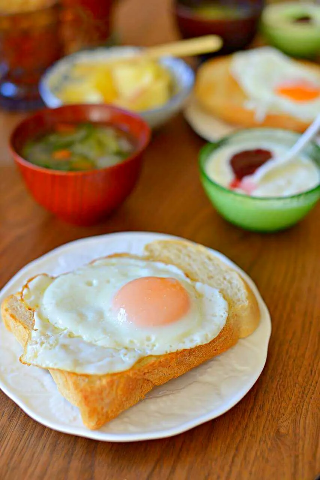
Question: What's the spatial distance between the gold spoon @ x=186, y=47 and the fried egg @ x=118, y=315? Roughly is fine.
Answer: approx. 32 cm

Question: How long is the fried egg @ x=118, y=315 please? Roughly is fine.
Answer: approx. 12 cm

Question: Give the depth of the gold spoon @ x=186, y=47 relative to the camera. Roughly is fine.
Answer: approx. 72 cm

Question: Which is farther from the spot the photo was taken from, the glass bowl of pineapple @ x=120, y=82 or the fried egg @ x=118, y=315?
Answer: the glass bowl of pineapple

